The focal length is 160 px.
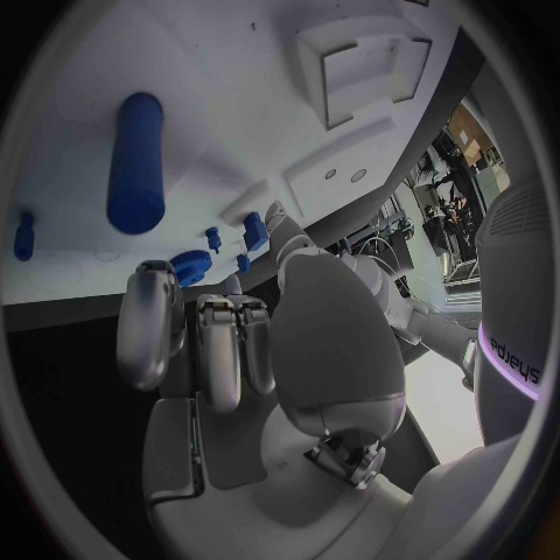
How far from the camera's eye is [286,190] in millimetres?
148

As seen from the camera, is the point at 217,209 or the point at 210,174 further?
the point at 217,209

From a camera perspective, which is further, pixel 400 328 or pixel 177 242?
pixel 400 328

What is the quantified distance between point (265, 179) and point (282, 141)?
0.034 m

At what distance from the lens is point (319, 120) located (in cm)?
8.4

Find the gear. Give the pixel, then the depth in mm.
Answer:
[187, 266], 169 mm

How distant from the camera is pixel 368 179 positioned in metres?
0.178

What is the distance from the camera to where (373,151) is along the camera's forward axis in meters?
0.120

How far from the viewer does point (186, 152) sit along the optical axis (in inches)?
2.37

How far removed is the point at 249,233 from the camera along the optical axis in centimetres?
14.5

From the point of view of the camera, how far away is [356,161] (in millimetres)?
129

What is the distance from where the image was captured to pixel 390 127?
0.307ft

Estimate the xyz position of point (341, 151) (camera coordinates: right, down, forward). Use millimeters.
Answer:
(55, -87, 109)

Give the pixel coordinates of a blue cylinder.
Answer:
(139, 163)

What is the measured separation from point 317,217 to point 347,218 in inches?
6.54

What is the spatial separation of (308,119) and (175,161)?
82mm

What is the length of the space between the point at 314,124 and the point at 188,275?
180mm

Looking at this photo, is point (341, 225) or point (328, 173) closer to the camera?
point (328, 173)

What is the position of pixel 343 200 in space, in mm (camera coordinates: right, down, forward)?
(104, -99, 218)
